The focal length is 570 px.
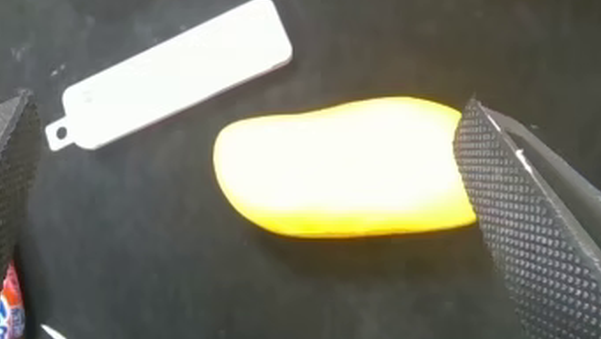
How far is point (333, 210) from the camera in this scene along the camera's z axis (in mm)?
244

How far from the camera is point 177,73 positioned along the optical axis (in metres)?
0.300

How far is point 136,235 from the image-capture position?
29.6 cm

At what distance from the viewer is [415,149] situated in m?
0.238

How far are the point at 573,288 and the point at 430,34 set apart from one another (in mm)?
218

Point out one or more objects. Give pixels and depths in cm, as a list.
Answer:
- mango [351,166]: 24.0 cm

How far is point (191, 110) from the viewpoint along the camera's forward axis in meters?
0.303

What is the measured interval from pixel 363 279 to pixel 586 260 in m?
0.193

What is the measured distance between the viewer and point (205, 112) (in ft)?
0.990

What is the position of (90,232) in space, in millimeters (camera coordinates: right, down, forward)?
(-114, 34, 300)

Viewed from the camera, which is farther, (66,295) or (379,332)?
(66,295)

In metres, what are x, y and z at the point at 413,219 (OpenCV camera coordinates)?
(0.044, 0.020, 0.244)

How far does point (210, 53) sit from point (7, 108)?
19.9 cm

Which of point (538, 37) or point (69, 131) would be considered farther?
point (69, 131)

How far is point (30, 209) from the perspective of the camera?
30.7cm

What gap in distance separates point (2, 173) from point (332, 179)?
0.159 m

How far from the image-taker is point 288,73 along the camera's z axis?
11.74 inches
